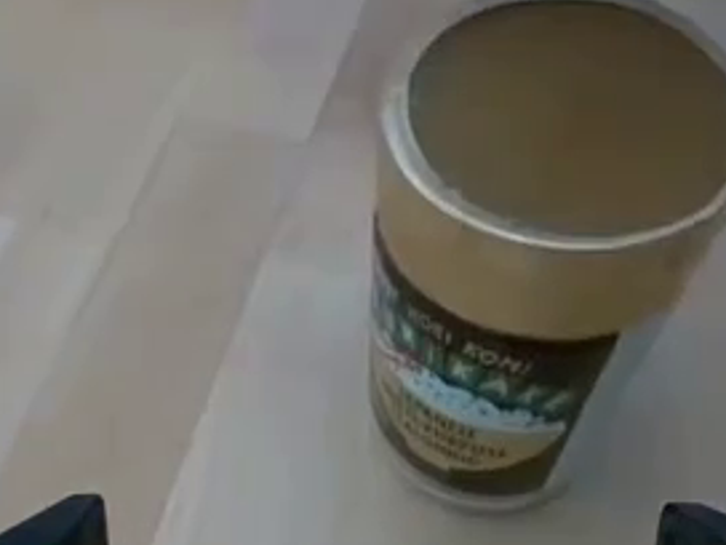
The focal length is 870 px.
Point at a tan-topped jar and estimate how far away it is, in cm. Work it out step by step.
Position in the image: (569, 118)
Opposite edges: (383, 146), (660, 318)
Size in the image = sqrt((660 - 383)**2 + (318 - 146)**2) = 326 px
Actual size ~ 5.2 cm
Depth = focal length * actual size / size in the image = 870 * 5.2 / 326 = 13.9 cm
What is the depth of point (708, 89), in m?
0.135
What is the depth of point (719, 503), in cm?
21.5
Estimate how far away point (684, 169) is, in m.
0.131
